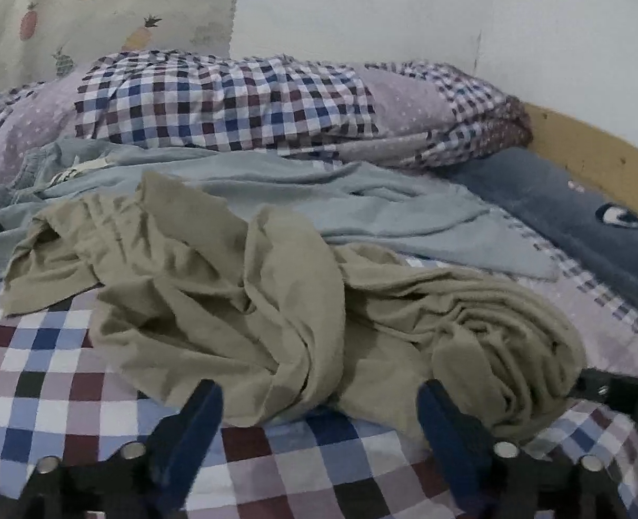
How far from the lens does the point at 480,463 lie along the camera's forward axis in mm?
61

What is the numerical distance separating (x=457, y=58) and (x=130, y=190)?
1.434 metres

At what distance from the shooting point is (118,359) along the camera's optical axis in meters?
0.147

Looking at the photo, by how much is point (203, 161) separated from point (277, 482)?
1.744 feet

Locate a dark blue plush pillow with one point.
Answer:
[602,230]

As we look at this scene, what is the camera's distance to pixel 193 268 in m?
0.208

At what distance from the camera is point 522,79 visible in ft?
3.265

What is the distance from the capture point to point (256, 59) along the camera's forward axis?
2.113 ft

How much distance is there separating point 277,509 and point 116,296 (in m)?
0.139

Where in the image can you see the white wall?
[481,3]

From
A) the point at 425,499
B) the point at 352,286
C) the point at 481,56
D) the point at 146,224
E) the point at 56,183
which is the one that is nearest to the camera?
the point at 425,499

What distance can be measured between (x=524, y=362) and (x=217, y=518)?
0.179 m

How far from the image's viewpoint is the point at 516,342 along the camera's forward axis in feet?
0.499

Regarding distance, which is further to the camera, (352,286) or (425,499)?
(352,286)

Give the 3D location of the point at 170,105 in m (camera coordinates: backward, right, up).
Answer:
(-0.530, -0.281, 0.305)

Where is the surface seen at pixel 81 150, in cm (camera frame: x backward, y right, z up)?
(-45.9, -43.5, 21.8)

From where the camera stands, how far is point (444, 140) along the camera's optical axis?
0.796 meters

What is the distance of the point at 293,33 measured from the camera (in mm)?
931

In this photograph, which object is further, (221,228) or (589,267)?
(589,267)
